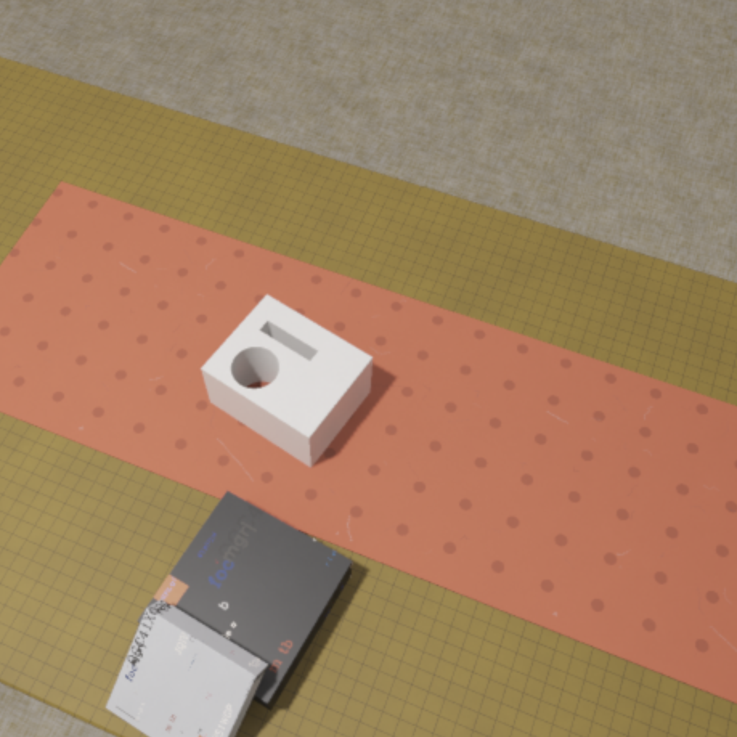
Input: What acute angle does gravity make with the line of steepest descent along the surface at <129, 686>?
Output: 52°
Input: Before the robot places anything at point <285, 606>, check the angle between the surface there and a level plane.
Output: 0°
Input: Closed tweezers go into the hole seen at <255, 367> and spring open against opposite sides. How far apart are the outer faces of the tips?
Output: 0.037 metres
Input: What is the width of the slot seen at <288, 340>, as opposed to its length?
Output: 0.011 metres
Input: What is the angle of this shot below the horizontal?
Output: 60°
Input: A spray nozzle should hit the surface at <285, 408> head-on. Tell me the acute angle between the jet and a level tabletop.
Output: 89°
